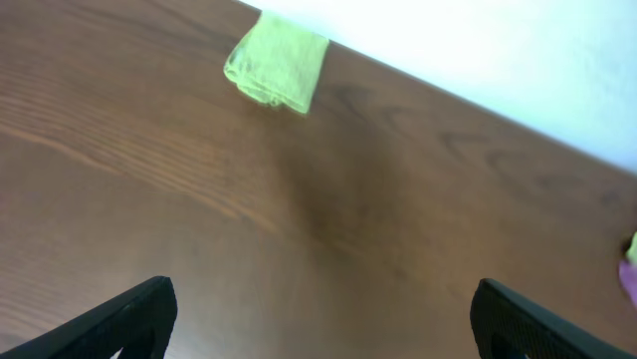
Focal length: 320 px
the light green cloth seen at (275, 60) est. width (centimeters) = 13
